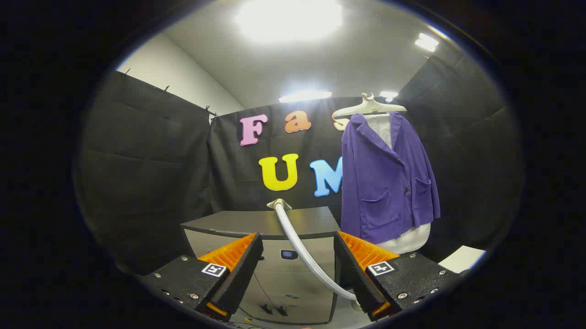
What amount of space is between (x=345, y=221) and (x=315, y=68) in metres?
2.770

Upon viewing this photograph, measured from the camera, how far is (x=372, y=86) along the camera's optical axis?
2.599 m

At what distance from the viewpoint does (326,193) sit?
109.8 cm

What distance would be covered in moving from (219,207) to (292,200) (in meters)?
0.620

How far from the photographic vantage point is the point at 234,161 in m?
1.184

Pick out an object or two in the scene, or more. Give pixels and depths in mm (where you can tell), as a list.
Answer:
- pale steamer hose (305, 253)
- purple jacket (386, 178): 505 mm
- grey cabinet (293, 283)
- pale hanger (368, 108)
- white garment (412, 237): 408 mm

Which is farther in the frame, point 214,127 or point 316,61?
point 316,61

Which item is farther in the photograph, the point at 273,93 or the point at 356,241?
the point at 273,93

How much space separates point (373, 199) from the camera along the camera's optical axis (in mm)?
502

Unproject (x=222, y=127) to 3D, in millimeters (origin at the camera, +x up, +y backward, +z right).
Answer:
(466, -1247, -702)

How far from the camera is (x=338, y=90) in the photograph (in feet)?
9.327

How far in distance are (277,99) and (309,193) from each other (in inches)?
113.18

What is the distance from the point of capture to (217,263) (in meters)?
0.080

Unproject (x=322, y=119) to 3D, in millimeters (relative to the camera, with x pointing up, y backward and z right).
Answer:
(510, -1233, 230)

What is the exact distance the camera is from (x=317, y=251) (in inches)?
12.39

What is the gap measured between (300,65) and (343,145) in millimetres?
2353

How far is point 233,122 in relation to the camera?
1.271 m

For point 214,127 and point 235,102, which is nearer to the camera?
point 214,127
